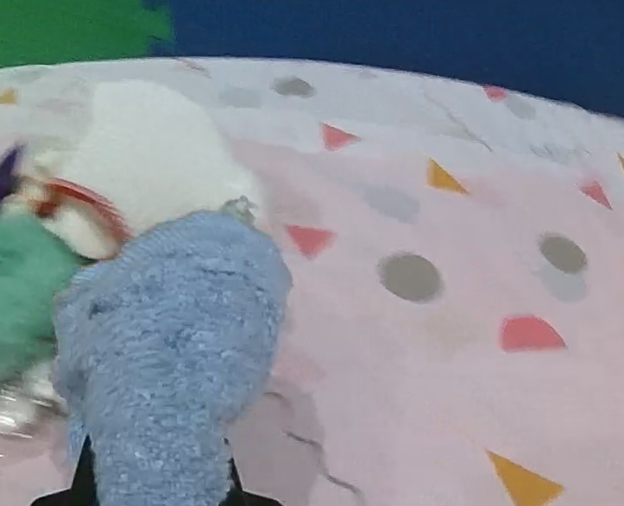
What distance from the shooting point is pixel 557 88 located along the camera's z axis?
1.412 feet

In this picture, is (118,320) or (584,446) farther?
(584,446)

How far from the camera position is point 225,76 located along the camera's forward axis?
0.399m

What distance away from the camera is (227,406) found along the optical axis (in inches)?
3.90

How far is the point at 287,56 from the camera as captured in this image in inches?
17.13

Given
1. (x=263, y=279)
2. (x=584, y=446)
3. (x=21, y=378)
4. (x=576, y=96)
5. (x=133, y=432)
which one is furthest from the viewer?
(x=576, y=96)

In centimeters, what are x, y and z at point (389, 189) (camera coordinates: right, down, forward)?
(4.6, -3.7, 30.6)

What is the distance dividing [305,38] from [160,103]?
242 millimetres

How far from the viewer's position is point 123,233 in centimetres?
17.7

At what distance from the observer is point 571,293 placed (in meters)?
0.257

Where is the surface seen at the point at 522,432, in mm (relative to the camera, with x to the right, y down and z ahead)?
(89, 67, 193)

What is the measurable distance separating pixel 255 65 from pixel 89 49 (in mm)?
158

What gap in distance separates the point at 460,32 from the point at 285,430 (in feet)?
1.196

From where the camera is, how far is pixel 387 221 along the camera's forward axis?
0.924 ft

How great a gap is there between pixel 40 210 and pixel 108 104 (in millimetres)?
55

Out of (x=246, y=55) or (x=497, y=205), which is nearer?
(x=497, y=205)

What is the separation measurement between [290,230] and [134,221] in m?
0.103

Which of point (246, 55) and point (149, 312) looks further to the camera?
point (246, 55)

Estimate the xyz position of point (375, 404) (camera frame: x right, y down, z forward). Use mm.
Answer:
(26, 57, 198)

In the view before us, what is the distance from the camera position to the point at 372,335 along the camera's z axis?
0.732 ft

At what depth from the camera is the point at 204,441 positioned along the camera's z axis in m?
0.092

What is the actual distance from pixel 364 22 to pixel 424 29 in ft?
0.165

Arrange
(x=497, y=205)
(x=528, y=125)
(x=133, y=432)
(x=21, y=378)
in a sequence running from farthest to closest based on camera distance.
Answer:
(x=528, y=125), (x=497, y=205), (x=21, y=378), (x=133, y=432)
